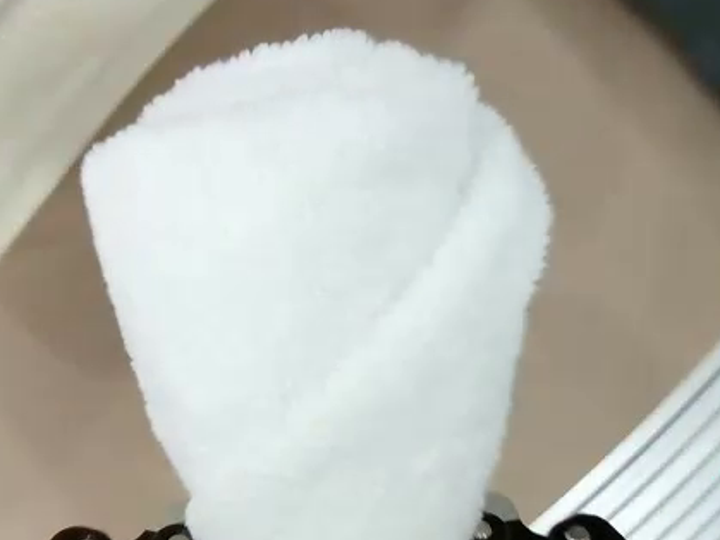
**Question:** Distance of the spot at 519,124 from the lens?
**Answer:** It's 29.4 centimeters away.

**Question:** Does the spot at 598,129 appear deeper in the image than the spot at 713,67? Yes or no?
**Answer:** yes

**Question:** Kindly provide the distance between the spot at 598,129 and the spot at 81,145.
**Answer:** That's roughly 26.1 centimeters.

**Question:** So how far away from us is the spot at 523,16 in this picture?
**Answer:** It's 28.7 centimeters away.

